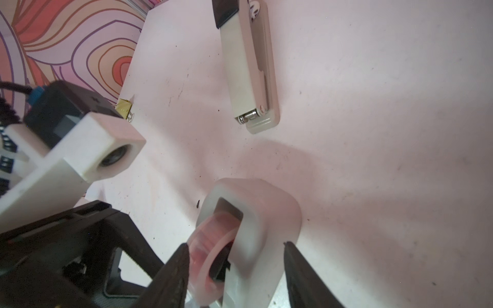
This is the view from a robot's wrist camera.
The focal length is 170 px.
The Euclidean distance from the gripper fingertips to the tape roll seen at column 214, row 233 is 0.022 meters.
